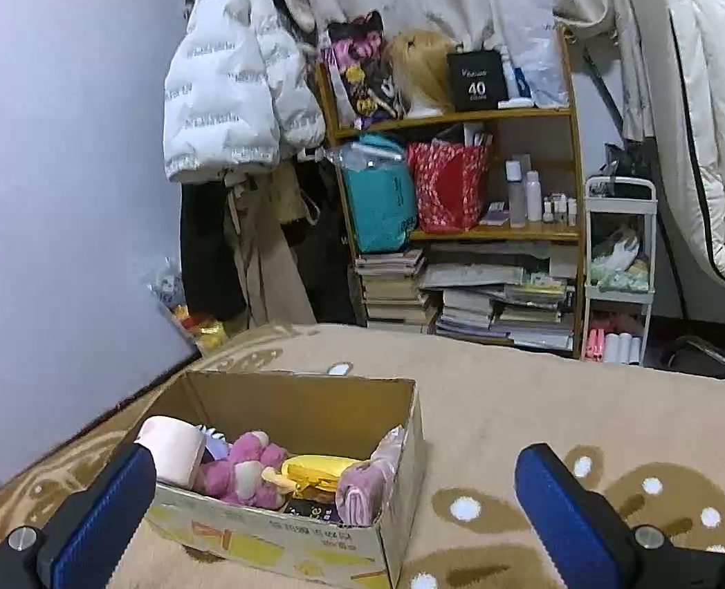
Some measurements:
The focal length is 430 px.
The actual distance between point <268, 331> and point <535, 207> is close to 809 mm.
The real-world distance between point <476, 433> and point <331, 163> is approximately 1047 mm.
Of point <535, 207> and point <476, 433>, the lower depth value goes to point <476, 433>.
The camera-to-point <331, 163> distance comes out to 1289 mm.
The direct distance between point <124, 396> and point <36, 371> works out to 340 mm.
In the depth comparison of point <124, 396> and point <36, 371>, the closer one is point <36, 371>.
